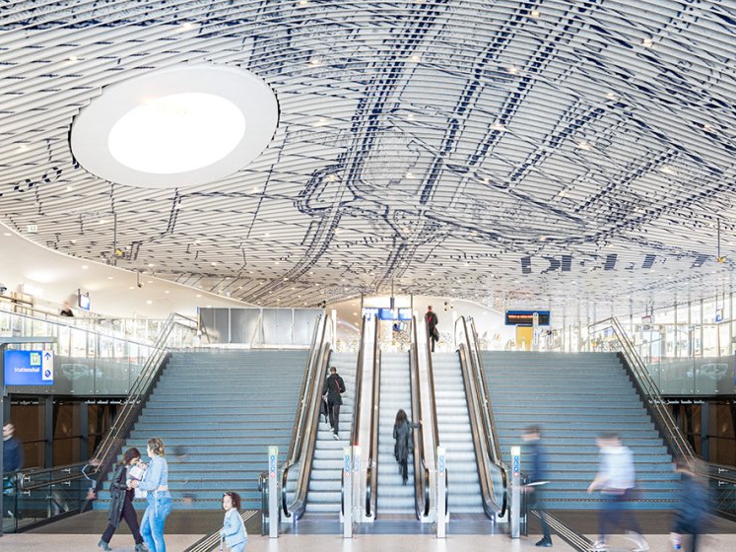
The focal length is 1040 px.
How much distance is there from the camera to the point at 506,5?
12793 millimetres

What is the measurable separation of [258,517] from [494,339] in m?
20.1

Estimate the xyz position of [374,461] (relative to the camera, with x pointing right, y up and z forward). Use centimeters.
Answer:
(10, -255, 1434)

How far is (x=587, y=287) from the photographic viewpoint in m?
40.5

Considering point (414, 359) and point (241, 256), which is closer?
point (414, 359)

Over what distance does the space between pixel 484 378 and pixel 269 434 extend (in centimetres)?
382

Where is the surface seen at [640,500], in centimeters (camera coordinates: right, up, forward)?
(408, -335, 1552)

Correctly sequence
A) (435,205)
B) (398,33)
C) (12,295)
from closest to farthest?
(398,33), (435,205), (12,295)

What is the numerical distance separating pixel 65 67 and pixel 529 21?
20.3 ft

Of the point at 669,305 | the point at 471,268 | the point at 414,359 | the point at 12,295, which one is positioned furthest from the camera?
the point at 669,305

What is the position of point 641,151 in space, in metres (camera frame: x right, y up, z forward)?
(4.98, 2.26, 18.81)

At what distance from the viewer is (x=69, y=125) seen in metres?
16.9

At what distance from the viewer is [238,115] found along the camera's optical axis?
63.8 ft

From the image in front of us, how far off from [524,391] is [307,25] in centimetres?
883

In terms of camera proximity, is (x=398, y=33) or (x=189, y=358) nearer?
(x=398, y=33)

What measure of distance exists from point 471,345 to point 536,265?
616 inches

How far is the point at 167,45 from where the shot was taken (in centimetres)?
1380

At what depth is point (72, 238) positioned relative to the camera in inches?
1074

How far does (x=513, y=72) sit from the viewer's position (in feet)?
51.5

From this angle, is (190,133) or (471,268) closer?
(190,133)

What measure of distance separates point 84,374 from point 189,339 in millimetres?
5517

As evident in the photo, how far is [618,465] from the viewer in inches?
421

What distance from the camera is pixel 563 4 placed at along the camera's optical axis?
12.5 meters
